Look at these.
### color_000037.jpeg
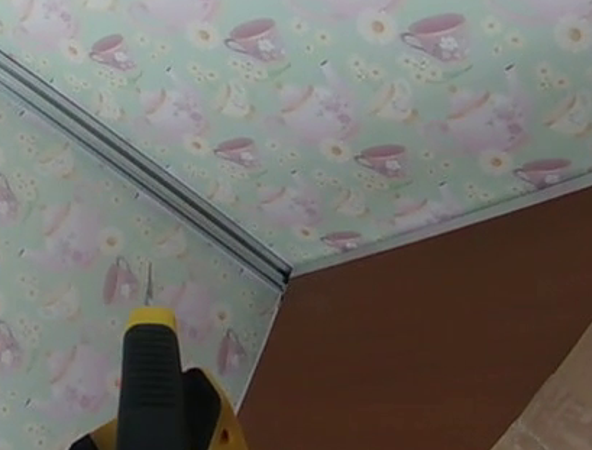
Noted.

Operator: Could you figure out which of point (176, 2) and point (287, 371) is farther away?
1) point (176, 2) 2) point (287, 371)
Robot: 2) point (287, 371)
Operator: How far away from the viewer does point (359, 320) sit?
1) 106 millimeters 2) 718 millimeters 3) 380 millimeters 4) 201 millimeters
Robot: 2) 718 millimeters
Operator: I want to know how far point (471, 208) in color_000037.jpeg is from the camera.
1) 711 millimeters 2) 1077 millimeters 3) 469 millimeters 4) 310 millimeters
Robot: 1) 711 millimeters
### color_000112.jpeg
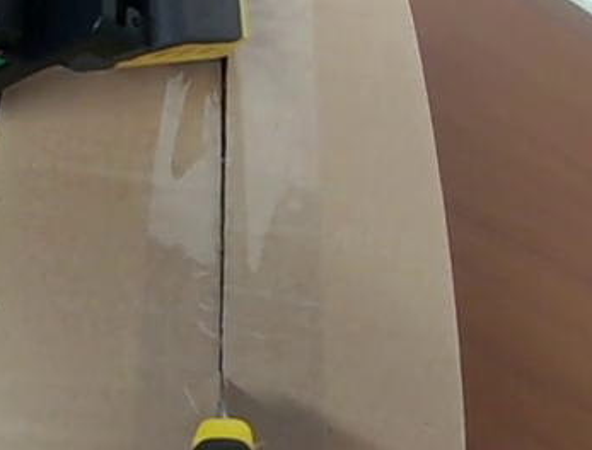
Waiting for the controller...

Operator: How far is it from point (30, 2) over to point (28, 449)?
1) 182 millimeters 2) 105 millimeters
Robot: 2) 105 millimeters
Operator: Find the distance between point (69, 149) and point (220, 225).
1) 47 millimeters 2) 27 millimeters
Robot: 1) 47 millimeters
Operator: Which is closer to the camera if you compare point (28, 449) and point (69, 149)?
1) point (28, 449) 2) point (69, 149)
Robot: 1) point (28, 449)
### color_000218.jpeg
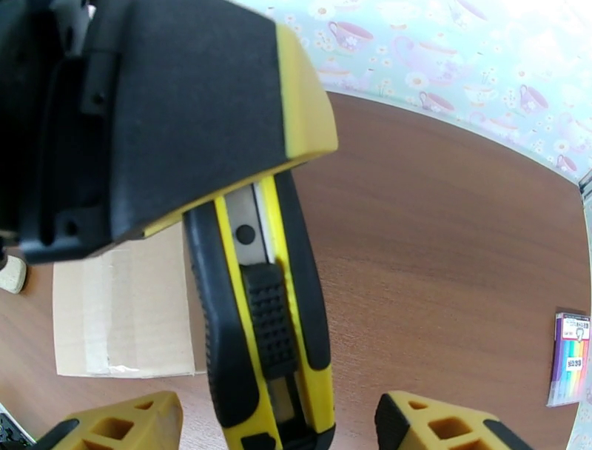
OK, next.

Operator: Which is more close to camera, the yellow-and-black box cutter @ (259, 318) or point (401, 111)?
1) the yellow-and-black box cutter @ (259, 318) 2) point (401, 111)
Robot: 1) the yellow-and-black box cutter @ (259, 318)
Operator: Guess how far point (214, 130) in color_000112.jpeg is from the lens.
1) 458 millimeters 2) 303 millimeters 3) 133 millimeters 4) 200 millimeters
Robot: 4) 200 millimeters
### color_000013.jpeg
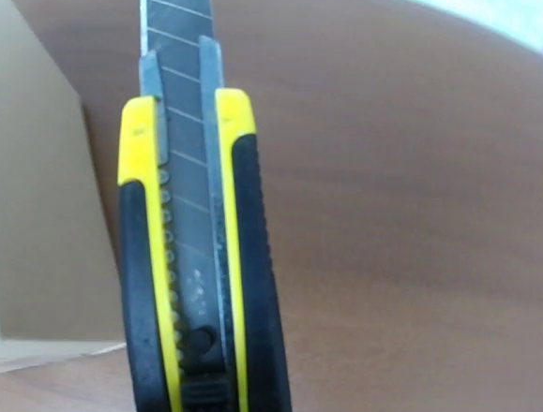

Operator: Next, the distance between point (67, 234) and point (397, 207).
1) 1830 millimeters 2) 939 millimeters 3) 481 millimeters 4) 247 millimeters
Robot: 4) 247 millimeters
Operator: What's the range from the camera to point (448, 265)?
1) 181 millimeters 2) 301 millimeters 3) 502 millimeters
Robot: 2) 301 millimeters
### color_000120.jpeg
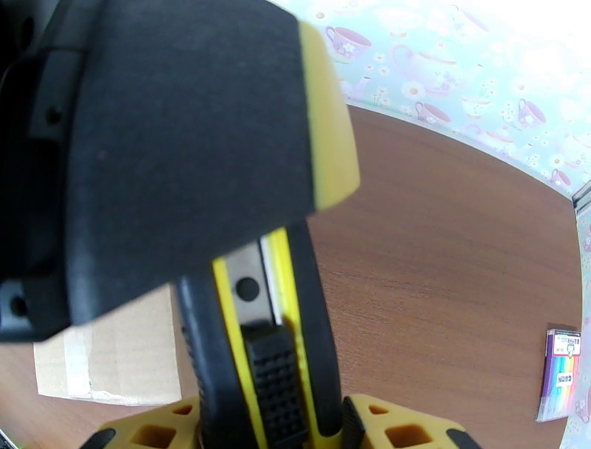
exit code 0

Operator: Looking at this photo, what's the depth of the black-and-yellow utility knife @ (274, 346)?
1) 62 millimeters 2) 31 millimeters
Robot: 1) 62 millimeters
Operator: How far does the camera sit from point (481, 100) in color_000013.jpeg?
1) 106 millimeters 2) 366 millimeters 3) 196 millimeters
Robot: 2) 366 millimeters
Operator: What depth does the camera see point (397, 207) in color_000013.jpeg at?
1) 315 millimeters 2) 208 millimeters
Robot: 1) 315 millimeters
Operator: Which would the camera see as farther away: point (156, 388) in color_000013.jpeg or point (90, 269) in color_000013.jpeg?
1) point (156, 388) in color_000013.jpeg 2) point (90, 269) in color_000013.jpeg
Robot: 2) point (90, 269) in color_000013.jpeg
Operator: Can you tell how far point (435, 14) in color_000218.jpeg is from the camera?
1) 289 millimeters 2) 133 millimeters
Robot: 1) 289 millimeters
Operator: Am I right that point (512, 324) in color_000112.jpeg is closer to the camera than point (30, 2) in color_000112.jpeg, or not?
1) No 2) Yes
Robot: 1) No
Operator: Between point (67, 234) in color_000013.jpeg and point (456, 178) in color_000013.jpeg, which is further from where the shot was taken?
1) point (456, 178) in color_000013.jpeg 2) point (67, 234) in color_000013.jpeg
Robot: 1) point (456, 178) in color_000013.jpeg
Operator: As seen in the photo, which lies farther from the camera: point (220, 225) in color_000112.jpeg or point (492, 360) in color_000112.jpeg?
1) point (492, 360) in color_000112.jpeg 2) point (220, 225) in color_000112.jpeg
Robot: 1) point (492, 360) in color_000112.jpeg
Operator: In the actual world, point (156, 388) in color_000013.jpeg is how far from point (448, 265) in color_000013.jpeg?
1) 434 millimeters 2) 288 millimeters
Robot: 2) 288 millimeters
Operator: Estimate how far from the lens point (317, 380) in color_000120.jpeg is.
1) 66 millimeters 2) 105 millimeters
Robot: 1) 66 millimeters
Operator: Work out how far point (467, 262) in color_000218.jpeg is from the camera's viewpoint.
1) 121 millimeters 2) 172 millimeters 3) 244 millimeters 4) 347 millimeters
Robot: 4) 347 millimeters
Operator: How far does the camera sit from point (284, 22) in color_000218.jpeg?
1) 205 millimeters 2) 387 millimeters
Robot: 2) 387 millimeters
